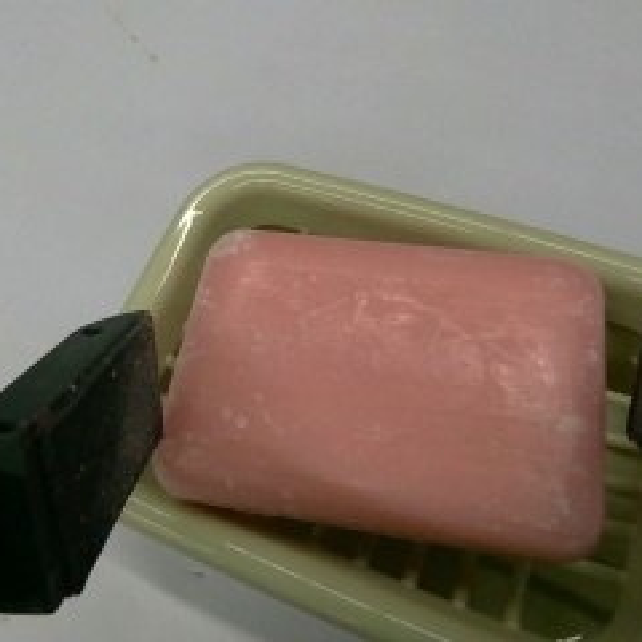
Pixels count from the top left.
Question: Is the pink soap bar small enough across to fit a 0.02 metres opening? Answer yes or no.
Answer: no

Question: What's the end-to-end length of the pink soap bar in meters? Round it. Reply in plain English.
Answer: I'd say 0.07 metres.

